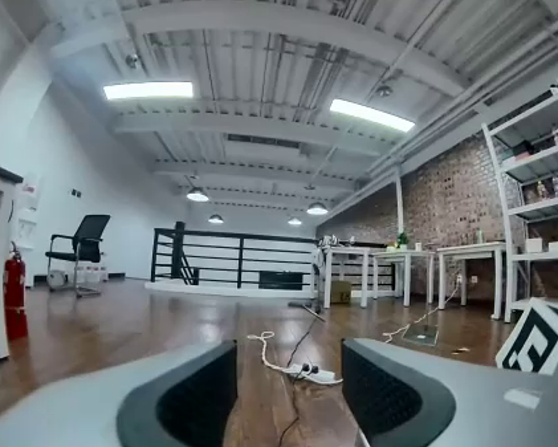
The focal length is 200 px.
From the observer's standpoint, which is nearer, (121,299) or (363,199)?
(121,299)

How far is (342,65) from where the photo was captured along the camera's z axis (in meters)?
2.166

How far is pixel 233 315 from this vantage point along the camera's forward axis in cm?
171.2

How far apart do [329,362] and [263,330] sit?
0.602 metres

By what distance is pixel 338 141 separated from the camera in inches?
135.18

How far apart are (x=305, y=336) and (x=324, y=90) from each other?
3.132 metres

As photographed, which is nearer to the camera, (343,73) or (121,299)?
(121,299)

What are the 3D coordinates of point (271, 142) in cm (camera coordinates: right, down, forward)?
(-16.3, -159.7, 384.8)

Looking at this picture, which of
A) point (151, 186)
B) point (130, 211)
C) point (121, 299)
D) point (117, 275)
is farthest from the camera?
point (151, 186)

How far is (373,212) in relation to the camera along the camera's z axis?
4572 mm

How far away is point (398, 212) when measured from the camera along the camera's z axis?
11.878 ft

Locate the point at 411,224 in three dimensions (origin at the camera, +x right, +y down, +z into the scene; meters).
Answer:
(2.426, -0.018, 3.252)

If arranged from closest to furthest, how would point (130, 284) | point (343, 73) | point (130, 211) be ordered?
point (343, 73) < point (130, 284) < point (130, 211)

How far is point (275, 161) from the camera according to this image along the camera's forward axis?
15.635ft

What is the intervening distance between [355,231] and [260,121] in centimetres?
368.6

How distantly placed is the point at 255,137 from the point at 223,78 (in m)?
1.368

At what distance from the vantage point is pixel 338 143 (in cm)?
342.7

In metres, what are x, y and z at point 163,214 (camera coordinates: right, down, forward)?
(-3.274, -0.311, 5.308)

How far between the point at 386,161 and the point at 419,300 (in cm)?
274.2

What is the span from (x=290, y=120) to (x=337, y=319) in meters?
3.223

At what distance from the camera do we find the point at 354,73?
2.277 m

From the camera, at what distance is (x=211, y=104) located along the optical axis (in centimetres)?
301.5

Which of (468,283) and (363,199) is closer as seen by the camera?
(468,283)
